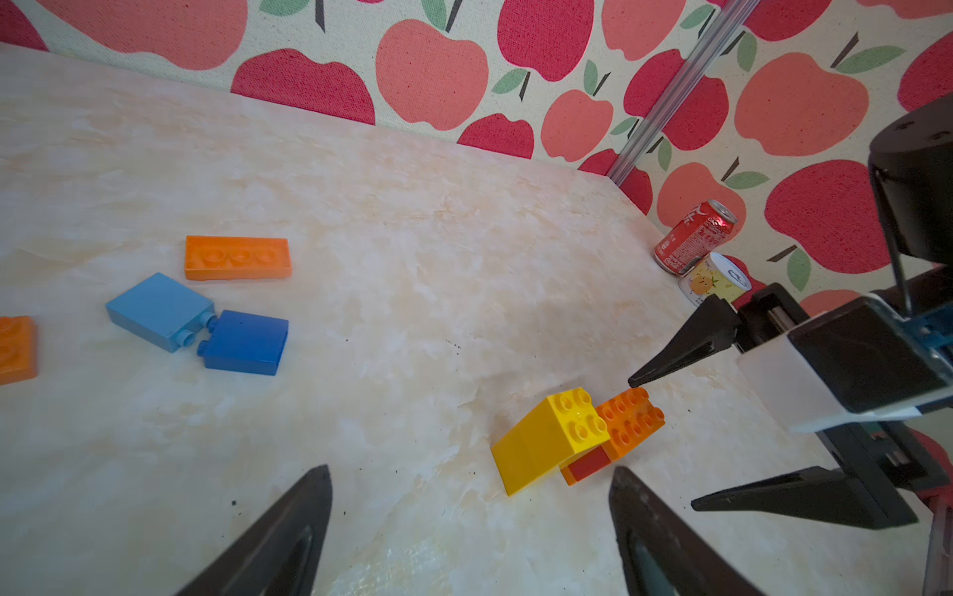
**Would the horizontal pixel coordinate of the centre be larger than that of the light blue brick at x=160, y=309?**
yes

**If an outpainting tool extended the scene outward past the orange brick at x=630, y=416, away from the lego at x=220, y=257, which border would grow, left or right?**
right

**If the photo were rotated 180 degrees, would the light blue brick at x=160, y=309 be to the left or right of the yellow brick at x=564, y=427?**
right

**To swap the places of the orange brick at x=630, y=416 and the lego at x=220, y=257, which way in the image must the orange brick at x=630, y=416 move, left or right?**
left

